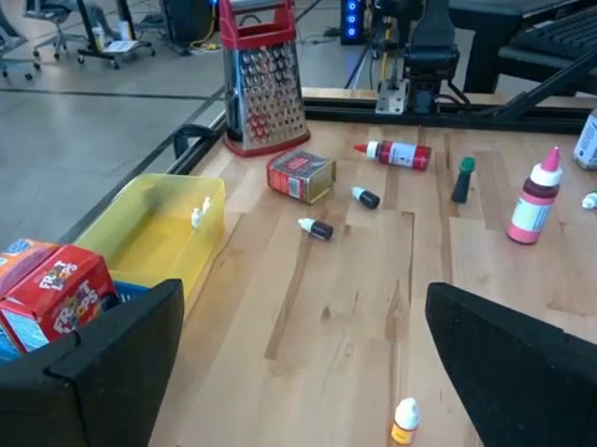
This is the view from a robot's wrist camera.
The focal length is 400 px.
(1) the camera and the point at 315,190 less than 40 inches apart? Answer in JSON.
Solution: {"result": true}
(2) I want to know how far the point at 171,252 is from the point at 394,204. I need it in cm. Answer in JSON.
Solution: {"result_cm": 26.6}
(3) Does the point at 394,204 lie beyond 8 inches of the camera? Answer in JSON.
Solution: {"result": true}
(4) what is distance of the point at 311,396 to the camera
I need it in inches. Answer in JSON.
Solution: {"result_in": 12.8}
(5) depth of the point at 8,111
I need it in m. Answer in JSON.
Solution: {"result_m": 2.591}
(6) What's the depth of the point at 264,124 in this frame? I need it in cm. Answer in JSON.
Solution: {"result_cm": 59.1}
